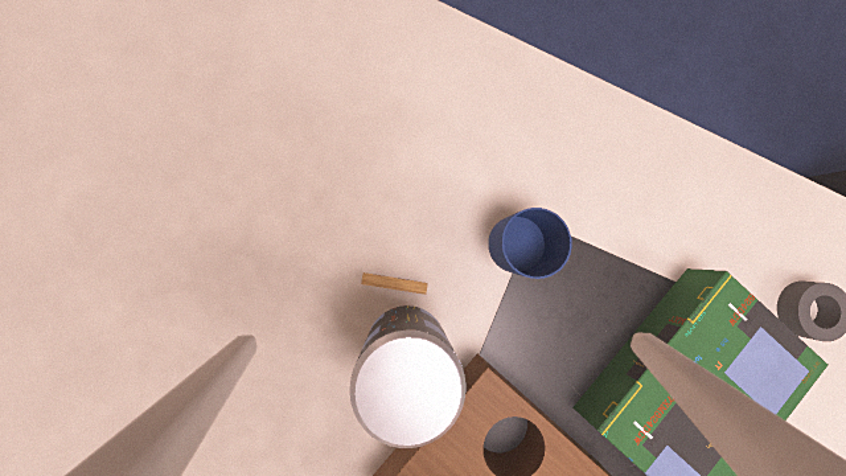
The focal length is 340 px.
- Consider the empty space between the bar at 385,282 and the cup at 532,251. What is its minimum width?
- 6.6 cm
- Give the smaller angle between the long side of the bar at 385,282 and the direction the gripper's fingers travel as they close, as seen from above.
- 9°
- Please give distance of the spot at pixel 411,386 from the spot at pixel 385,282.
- 11.9 cm
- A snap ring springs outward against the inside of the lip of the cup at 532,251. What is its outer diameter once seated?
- 5.5 cm
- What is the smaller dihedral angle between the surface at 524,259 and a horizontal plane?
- 0°
